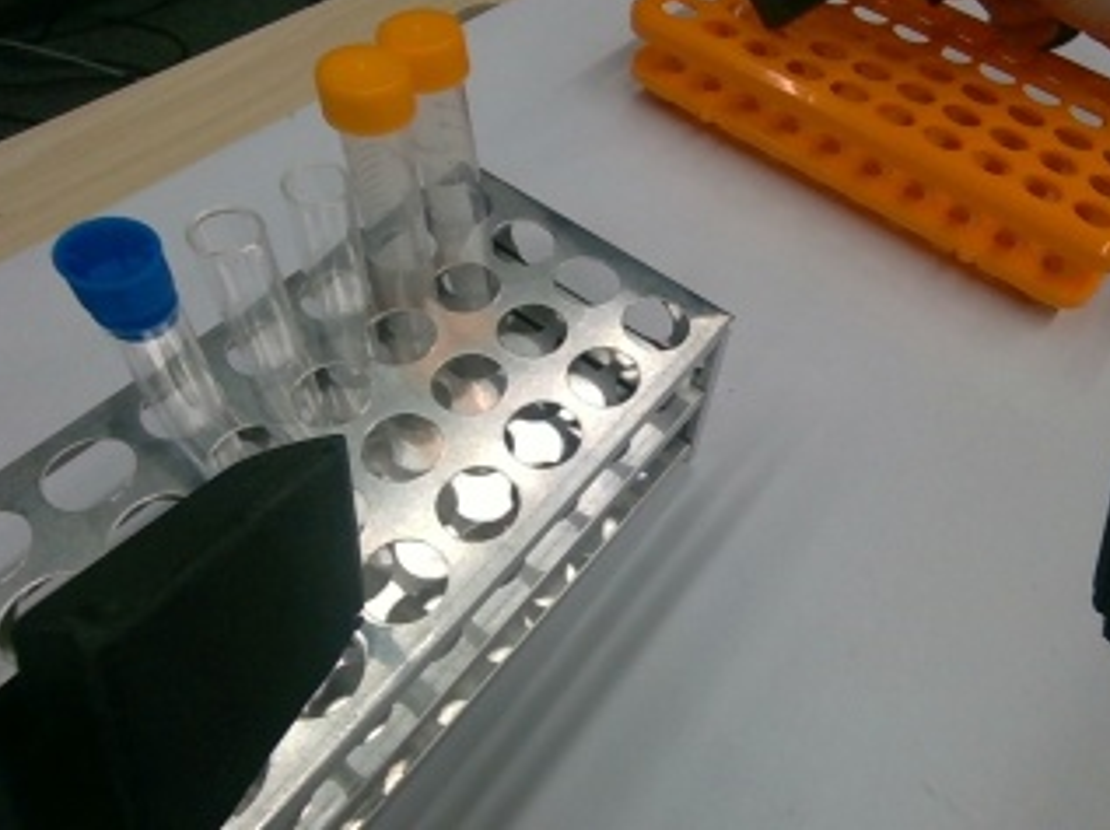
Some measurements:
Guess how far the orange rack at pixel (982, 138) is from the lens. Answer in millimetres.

319

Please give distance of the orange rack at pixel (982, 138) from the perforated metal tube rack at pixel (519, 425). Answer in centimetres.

24.6

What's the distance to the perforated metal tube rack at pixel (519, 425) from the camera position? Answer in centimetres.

18.6

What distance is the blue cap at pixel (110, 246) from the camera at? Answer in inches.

5.2

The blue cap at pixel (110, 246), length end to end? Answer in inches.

0.9

